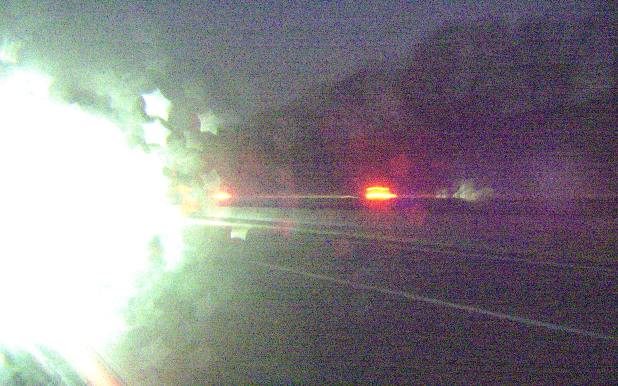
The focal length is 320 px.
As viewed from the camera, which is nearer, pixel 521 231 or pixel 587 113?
pixel 521 231

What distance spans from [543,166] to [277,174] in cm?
4019

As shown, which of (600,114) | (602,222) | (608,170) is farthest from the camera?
(600,114)

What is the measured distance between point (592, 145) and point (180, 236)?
1424 inches

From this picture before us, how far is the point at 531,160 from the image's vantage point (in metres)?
31.2

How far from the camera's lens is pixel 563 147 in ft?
98.1

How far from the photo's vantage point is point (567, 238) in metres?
7.63

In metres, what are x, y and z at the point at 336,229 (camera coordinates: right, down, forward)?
(1.20, 1.37, 12.09)

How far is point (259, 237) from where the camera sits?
11215 millimetres

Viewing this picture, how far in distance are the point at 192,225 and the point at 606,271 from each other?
16299 mm

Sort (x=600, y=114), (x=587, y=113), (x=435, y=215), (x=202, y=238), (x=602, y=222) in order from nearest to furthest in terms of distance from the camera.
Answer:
(x=602, y=222)
(x=435, y=215)
(x=202, y=238)
(x=587, y=113)
(x=600, y=114)

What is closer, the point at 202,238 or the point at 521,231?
the point at 521,231

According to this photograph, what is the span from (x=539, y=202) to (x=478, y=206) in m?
1.44

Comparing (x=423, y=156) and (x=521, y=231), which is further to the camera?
(x=423, y=156)

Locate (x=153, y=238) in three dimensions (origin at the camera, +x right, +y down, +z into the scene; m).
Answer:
(-5.42, 1.64, 11.50)

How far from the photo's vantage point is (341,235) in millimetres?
11761

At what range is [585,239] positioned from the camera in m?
7.41

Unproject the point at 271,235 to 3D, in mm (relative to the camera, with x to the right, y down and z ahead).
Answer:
(-1225, 1605, 12057)

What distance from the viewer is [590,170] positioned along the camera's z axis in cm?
2783

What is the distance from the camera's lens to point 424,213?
1004 cm

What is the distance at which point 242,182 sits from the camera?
68141mm

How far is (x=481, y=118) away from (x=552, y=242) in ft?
149

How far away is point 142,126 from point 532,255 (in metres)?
9.18
